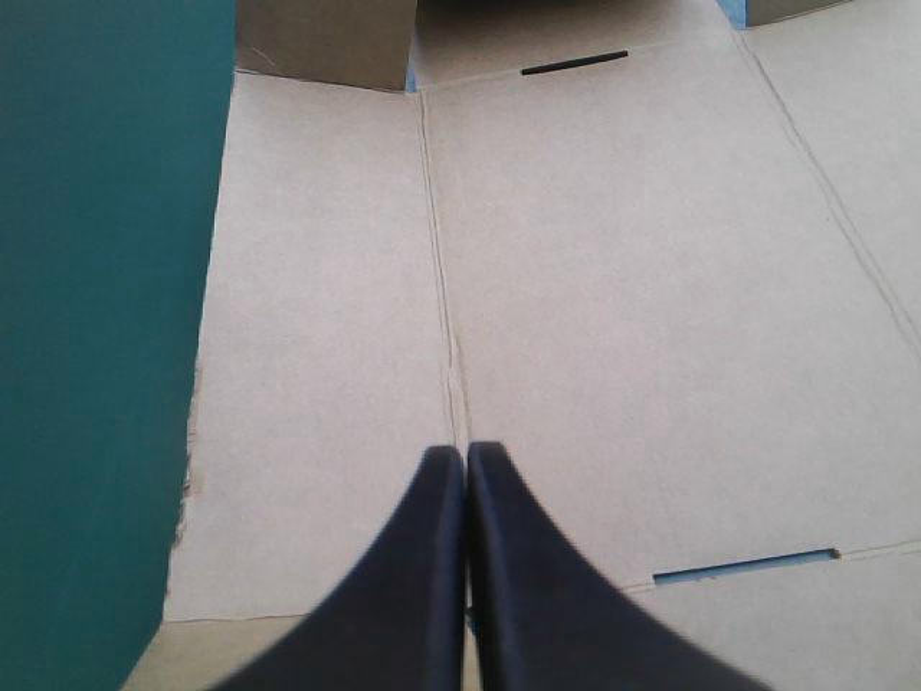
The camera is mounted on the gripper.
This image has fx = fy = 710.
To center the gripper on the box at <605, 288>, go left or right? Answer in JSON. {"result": "right"}
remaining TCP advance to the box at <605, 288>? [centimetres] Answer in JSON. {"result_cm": 17.7}
